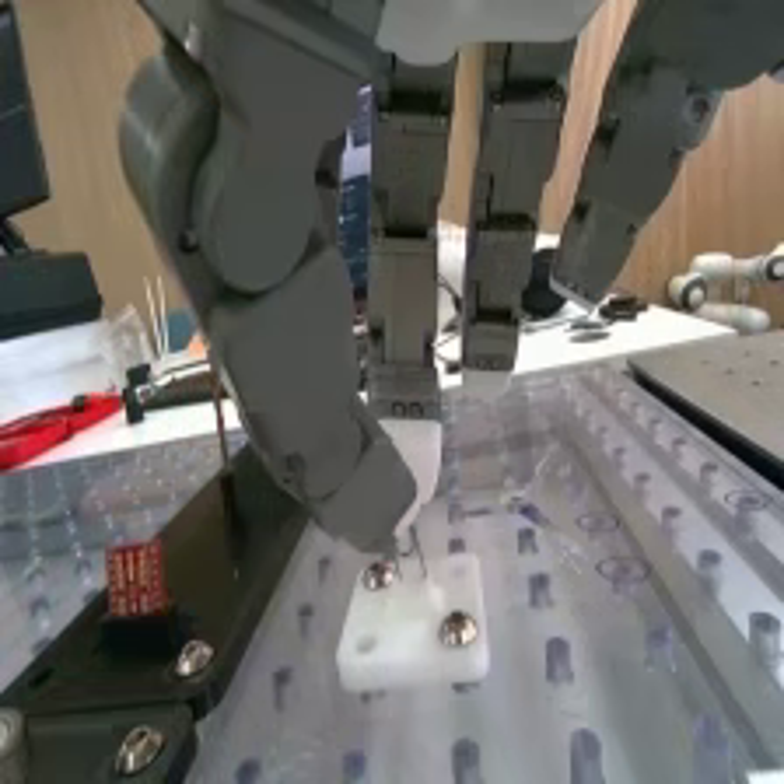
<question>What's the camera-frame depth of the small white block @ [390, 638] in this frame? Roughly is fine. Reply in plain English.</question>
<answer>The small white block @ [390, 638] lies at roughly 5 inches from the camera.</answer>
